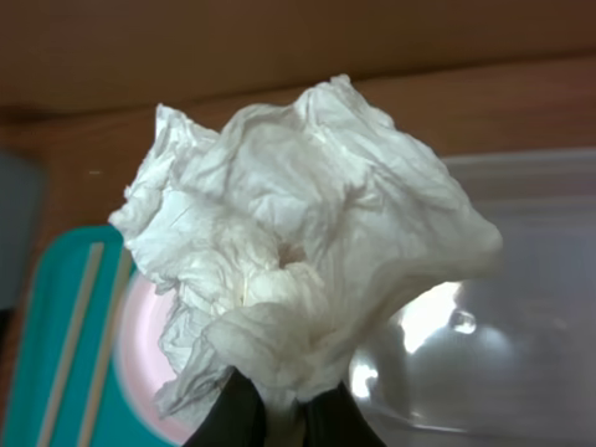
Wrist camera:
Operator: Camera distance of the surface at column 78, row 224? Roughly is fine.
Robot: 43 cm
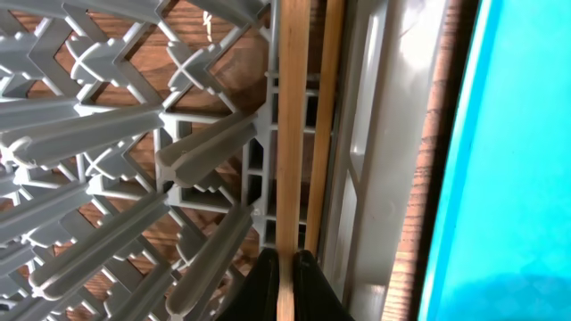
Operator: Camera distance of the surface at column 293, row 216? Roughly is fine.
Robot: 9 cm
